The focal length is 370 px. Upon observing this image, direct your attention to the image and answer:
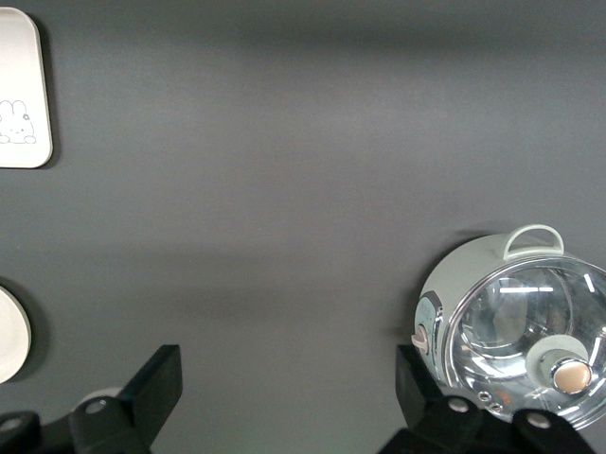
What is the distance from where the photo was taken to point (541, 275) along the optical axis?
506 mm

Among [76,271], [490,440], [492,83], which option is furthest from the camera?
[76,271]

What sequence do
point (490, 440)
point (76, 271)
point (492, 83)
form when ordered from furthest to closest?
point (76, 271) → point (492, 83) → point (490, 440)

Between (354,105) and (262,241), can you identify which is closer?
(354,105)

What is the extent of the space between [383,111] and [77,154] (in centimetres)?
45.8

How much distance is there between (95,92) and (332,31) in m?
0.352

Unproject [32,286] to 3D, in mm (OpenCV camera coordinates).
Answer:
(-444, 94, 591)

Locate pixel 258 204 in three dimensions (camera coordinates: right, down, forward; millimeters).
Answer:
(-71, -36, 551)

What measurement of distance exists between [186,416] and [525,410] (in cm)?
65.2

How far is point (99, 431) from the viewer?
0.096 m

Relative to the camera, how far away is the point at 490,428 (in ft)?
0.330

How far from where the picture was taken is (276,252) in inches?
22.22

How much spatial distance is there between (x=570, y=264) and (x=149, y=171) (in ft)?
1.917

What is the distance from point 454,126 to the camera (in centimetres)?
51.9

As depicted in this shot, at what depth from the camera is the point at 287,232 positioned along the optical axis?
558 millimetres

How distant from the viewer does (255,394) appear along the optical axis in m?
0.614

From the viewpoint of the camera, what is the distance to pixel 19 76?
526 mm

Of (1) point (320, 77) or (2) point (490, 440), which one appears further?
(1) point (320, 77)

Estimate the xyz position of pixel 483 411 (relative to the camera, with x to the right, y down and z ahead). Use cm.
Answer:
(5.3, 5.5, 10.9)

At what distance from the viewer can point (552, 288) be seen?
19.87 inches

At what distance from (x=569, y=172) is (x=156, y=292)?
0.650 meters

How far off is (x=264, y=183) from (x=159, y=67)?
222 mm
